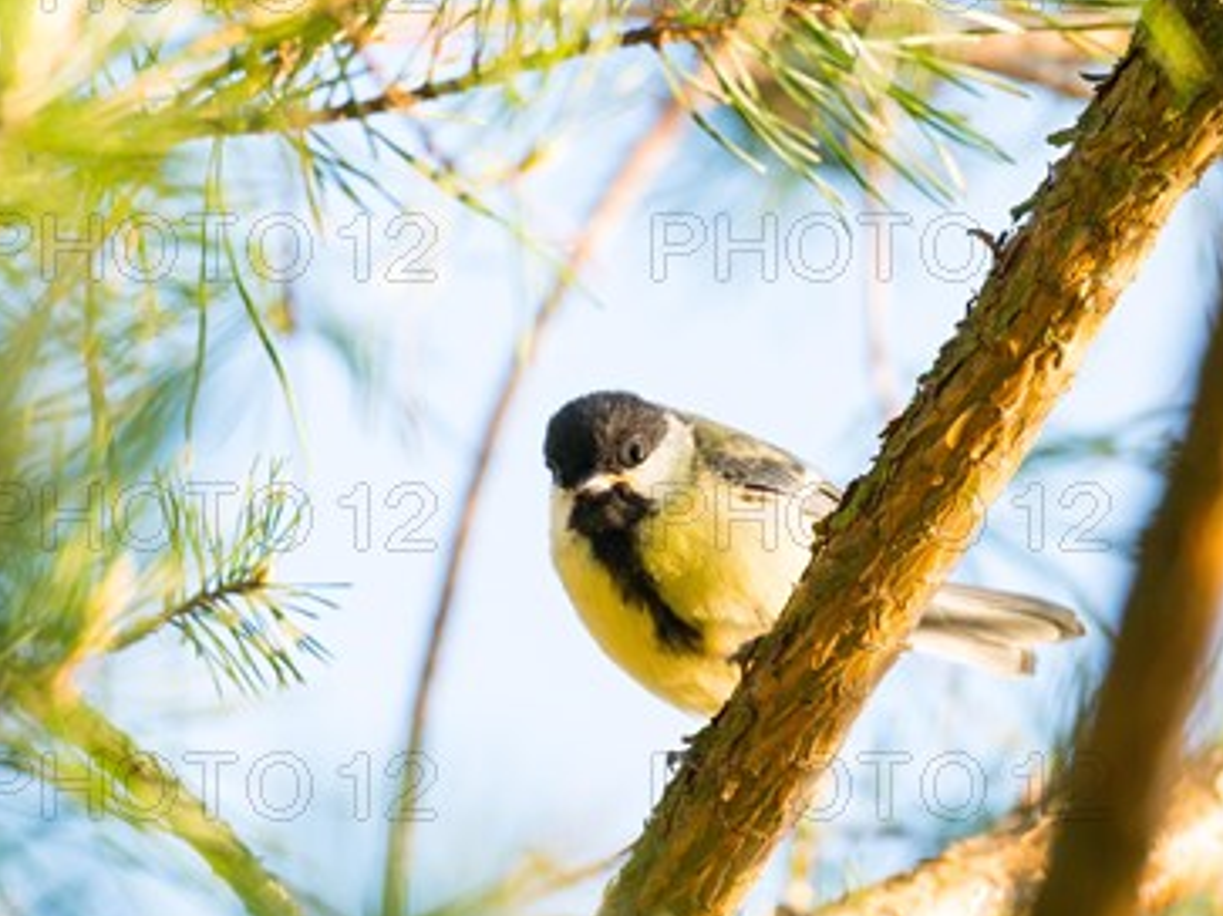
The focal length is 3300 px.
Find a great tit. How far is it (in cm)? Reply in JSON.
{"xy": [722, 550], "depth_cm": 68.2}
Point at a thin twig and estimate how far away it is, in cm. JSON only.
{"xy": [476, 476], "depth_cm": 68.2}
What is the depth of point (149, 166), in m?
0.421
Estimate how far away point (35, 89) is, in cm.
41.8
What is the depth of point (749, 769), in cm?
53.8
